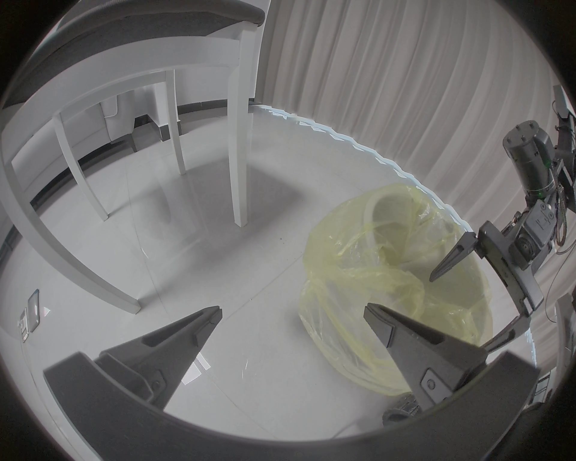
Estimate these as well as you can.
how far away is the spot at (268, 93) from the camera in this shot
(a) 650 cm (b) 142 cm (c) 304 cm (d) 1394 cm
(b)
Of the spot at (365, 186) and the spot at (259, 281), which one is farther from the camera?
(a) the spot at (365, 186) (b) the spot at (259, 281)
(a)
Which object, the spot at (285, 154) or the spot at (295, 215), has more distance to the camera?
(a) the spot at (295, 215) (b) the spot at (285, 154)
(b)
